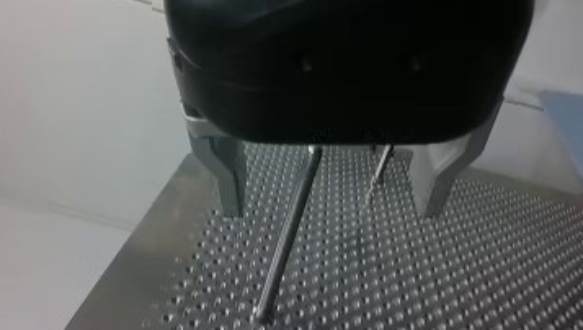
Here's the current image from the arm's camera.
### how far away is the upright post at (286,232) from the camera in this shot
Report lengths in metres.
0.360m

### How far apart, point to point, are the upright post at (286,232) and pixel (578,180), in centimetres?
119.2cm

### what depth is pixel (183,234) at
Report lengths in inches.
18.5in

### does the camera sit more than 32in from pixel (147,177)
yes

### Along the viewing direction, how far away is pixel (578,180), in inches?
50.7in

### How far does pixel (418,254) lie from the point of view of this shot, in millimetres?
543mm

